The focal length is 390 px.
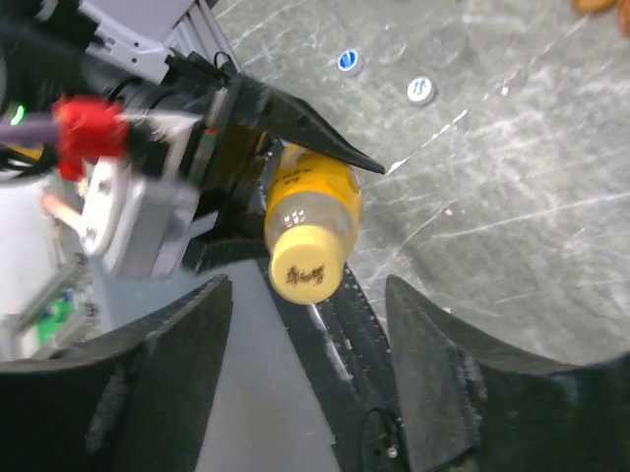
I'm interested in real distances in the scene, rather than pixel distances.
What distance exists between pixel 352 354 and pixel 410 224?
0.544 ft

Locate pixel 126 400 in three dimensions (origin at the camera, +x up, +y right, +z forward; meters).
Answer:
(-0.029, -0.034, 0.067)

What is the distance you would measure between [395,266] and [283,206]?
0.922 ft

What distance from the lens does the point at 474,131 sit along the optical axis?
42.2cm

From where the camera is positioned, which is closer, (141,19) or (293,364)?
(293,364)

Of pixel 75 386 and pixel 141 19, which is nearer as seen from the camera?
pixel 75 386

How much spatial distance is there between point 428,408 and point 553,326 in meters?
0.34

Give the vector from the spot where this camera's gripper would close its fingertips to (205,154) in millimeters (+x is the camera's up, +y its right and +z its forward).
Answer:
(57, -52, 41)

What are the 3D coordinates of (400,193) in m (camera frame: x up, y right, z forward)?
(0.048, 0.092, 0.457)

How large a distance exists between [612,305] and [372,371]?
0.24 meters

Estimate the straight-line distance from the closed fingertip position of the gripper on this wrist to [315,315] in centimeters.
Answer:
34.7

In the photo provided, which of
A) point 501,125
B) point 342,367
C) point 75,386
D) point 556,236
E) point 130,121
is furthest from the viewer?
point 342,367

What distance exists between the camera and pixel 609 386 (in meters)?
0.04

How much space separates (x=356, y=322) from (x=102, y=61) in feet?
1.16

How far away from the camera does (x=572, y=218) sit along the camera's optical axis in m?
0.36

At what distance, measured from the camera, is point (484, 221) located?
0.40 m

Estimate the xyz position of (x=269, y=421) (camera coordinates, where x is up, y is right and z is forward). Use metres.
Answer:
(-0.242, -0.068, 0.497)

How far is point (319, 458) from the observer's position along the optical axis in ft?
1.48

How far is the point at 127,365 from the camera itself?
6.8 centimetres

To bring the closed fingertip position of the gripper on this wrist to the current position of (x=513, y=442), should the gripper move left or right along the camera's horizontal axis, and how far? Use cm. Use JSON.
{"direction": "right", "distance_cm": 3.2}

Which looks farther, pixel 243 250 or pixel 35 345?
pixel 35 345

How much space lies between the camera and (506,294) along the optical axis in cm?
38.0

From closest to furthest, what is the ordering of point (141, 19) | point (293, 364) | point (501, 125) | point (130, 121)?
point (130, 121), point (501, 125), point (293, 364), point (141, 19)

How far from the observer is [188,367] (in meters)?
0.10

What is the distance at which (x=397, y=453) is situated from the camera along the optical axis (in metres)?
0.40

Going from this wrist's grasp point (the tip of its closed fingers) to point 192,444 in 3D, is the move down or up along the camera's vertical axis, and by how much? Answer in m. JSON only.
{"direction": "down", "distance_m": 0.036}
